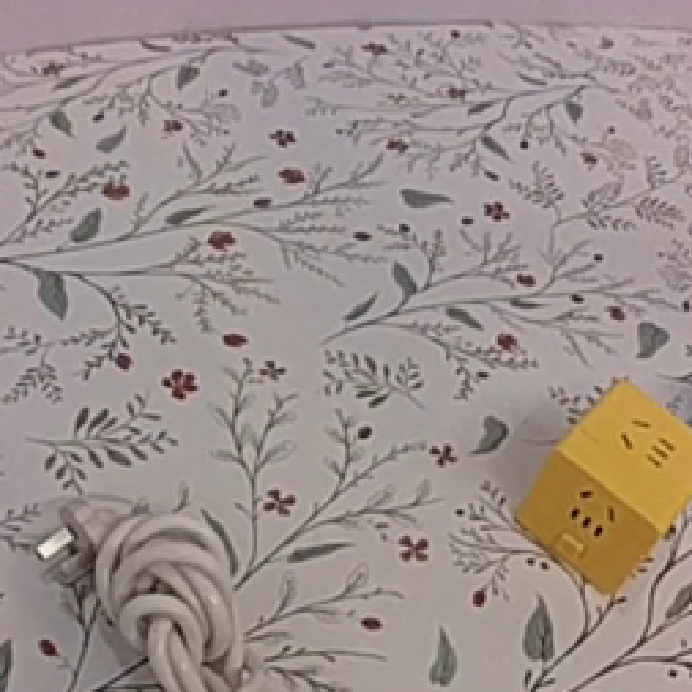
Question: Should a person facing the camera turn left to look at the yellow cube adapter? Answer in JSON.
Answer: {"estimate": "yes"}

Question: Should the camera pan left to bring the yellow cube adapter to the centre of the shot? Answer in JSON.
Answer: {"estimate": "no"}

